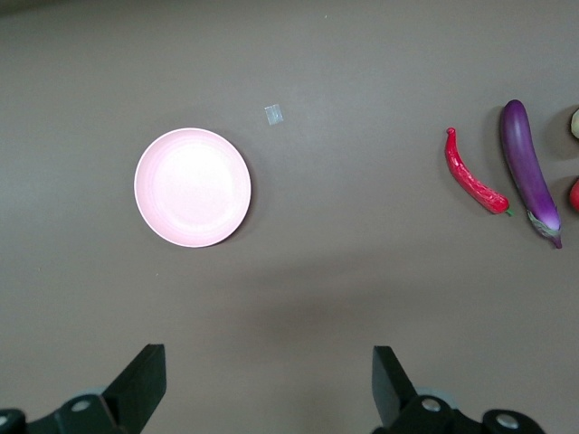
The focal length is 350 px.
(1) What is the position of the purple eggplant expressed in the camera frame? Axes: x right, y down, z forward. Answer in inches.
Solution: [13.5, -5.6, 21.0]
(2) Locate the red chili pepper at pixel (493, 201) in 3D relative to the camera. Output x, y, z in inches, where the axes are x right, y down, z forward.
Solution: [12.6, -1.2, 21.8]
